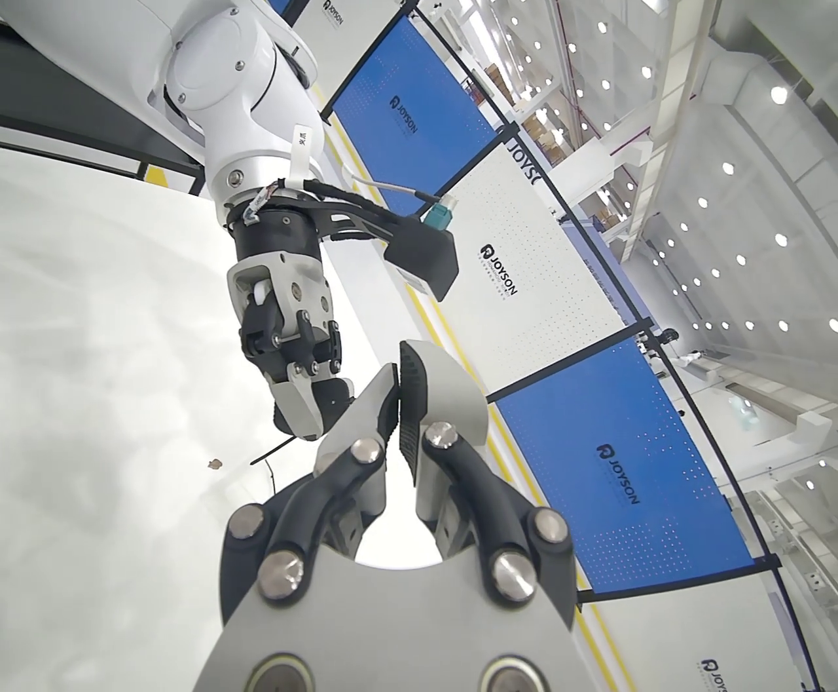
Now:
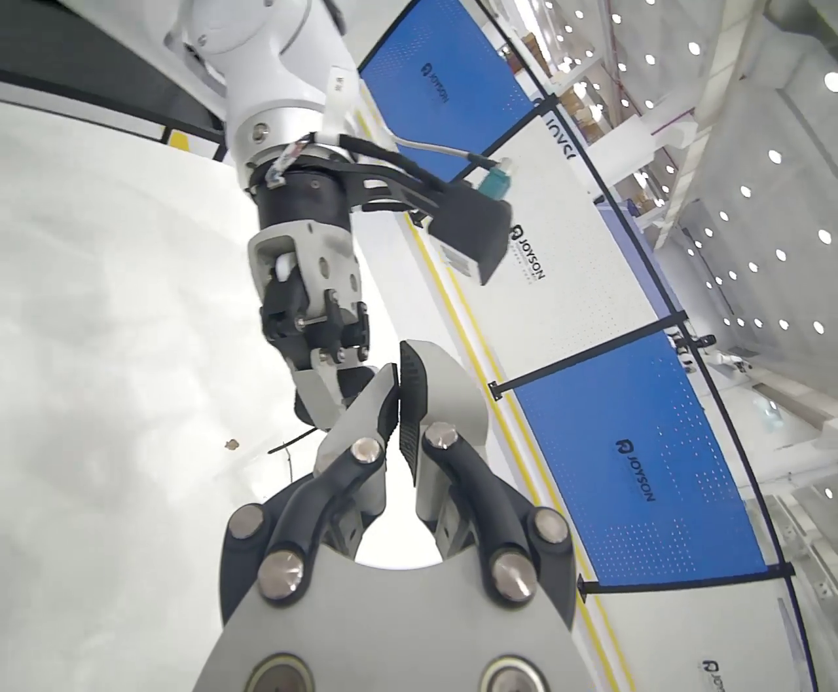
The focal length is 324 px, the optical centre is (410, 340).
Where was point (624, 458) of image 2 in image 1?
[606, 463]
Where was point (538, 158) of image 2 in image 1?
[503, 182]
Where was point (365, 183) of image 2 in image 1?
[332, 217]
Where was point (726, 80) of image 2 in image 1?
[677, 100]
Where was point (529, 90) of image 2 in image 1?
[492, 119]
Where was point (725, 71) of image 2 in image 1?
[676, 92]
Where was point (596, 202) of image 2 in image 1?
[560, 220]
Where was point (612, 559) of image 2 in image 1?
[604, 565]
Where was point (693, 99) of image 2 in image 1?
[648, 119]
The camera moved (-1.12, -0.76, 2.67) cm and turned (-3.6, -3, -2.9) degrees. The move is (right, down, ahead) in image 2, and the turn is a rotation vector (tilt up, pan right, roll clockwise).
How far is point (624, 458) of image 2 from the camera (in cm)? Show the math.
Same point in image 1: (606, 463)
Lens distortion: small
Without the rotation = (606, 463) rotated by (3.6, 3, 2.9) degrees = (619, 454)
Disparity in x = 619 - 624 = -5 px, too small to triangulate
Depth by eye: about 161.5 cm
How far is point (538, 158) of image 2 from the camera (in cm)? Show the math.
Same point in image 1: (503, 182)
Lens distortion: small
Without the rotation = (503, 182) rotated by (3.6, 3, 2.9) degrees = (534, 159)
Disparity in x = 534 - 538 = -4 px, too small to triangulate
Depth by eye: about 138.7 cm
